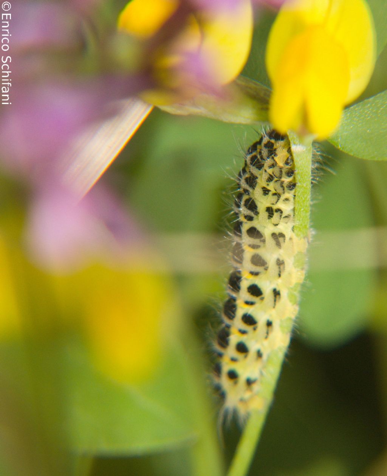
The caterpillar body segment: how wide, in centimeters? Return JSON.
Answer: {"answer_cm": 0.4}
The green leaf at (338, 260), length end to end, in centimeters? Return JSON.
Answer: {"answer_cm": 1.4}
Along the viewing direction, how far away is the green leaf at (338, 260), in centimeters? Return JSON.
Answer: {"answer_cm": 6.1}
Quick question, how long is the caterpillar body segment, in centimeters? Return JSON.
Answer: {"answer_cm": 1.7}
